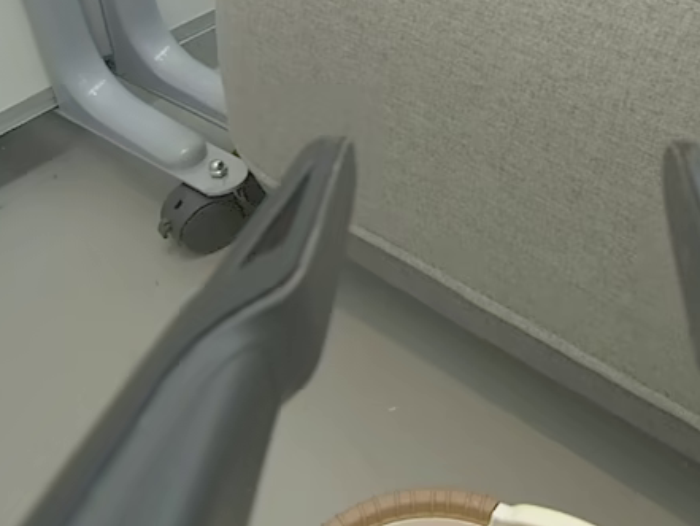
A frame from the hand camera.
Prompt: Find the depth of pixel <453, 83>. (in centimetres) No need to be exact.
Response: 38 centimetres

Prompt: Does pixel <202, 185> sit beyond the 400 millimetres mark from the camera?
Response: yes

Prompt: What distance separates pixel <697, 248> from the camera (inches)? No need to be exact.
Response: 4 inches

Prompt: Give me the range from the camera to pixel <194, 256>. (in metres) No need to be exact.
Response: 0.66 metres

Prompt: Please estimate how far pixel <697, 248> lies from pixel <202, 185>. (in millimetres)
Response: 566 millimetres

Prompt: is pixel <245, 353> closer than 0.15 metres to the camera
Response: yes

